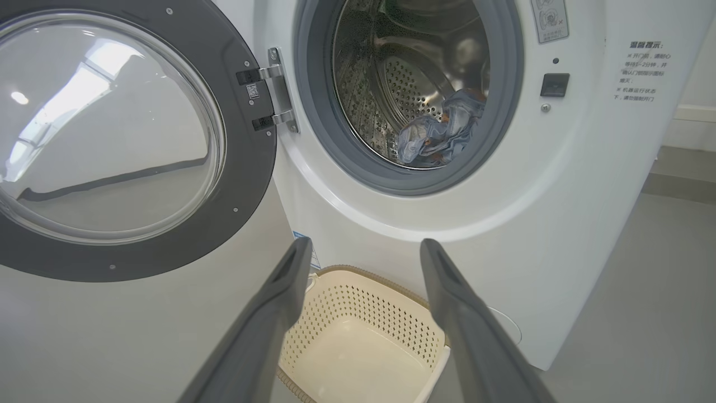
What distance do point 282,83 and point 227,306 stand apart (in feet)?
1.719

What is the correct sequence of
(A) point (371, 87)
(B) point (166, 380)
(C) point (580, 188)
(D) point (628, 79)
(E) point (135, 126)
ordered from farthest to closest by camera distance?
1. (A) point (371, 87)
2. (B) point (166, 380)
3. (E) point (135, 126)
4. (C) point (580, 188)
5. (D) point (628, 79)

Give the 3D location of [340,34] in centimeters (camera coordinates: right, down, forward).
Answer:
(-2.2, -26.7, 43.7)

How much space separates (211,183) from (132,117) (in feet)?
0.442

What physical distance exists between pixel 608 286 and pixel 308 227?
64.8 centimetres

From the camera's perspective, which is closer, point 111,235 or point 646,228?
point 111,235

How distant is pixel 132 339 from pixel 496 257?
779 mm

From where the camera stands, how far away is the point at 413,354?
0.486m

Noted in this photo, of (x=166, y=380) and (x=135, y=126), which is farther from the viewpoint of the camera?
(x=166, y=380)

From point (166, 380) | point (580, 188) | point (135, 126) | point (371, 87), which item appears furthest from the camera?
point (371, 87)

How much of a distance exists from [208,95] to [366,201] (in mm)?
293

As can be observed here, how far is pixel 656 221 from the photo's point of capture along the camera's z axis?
27.10 inches

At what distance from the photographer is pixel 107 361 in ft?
1.852

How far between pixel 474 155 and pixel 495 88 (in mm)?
80

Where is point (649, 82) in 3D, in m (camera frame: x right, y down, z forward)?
(0.231, -0.093, 0.201)

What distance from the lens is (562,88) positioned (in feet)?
0.816

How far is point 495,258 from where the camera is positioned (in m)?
0.367

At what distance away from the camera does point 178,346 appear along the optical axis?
57.6cm

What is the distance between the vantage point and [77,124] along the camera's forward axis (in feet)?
1.026

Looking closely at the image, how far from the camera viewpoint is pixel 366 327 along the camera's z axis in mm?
556

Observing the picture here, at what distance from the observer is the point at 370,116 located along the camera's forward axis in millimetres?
661

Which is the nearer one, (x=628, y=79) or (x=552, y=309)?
(x=628, y=79)

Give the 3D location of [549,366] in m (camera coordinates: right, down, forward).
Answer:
(0.299, 0.255, 0.407)
